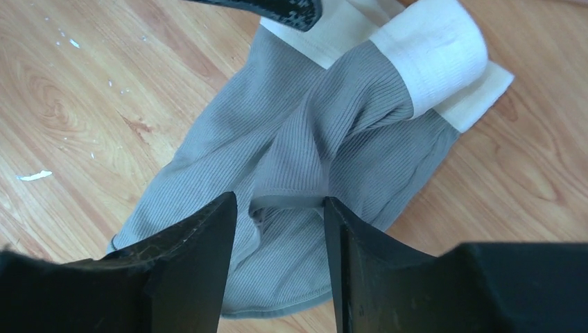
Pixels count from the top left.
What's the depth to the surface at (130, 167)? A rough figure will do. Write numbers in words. Twenty-one centimetres
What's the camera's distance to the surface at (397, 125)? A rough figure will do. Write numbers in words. Seventeen centimetres
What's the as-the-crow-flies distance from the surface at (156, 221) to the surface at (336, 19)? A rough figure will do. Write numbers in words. Sixteen centimetres
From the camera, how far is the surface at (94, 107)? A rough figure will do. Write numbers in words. Twenty-one centimetres
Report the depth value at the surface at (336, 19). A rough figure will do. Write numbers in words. Sixteen centimetres
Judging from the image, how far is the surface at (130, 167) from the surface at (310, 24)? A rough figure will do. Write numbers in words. Sixteen centimetres
